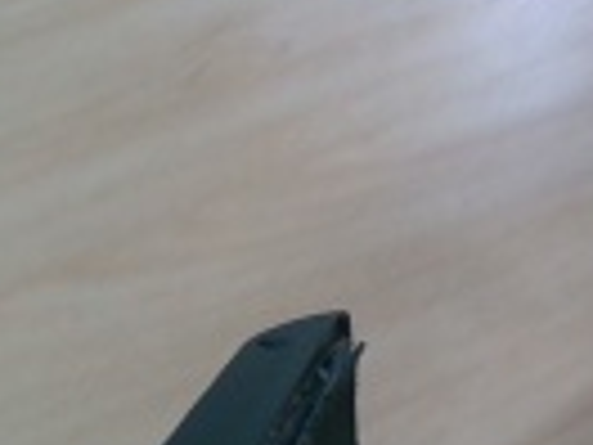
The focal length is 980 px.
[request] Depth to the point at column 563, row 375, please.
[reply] I'd estimate 8.0 in.
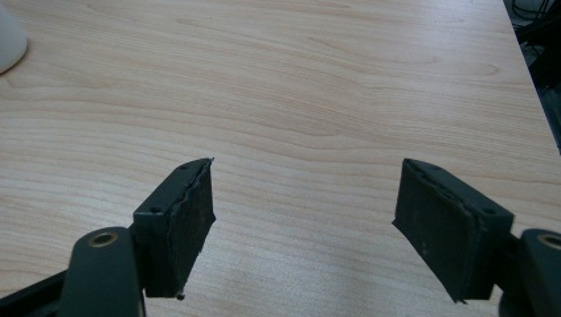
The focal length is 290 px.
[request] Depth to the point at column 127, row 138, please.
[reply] I'd estimate 6.7 in.
